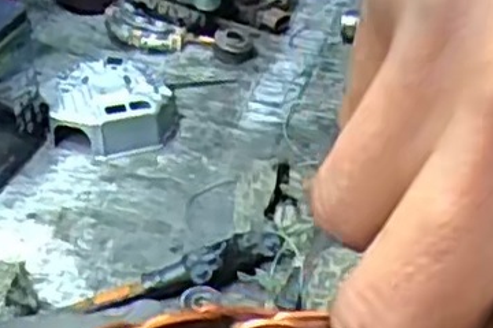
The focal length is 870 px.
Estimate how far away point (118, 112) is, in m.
0.727
